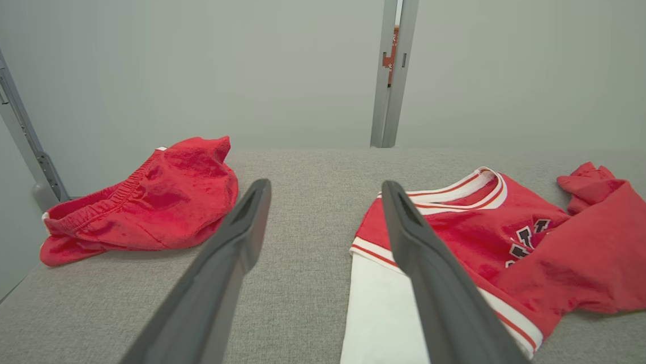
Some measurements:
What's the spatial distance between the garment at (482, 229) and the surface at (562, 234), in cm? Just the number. 6.0
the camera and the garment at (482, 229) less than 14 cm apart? No.
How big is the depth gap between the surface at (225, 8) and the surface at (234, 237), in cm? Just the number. 54.4
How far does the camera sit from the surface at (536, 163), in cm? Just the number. 44.9
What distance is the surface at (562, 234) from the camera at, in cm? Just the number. 23.0
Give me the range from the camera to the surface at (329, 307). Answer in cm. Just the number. 22.6
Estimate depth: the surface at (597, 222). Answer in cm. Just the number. 23.5
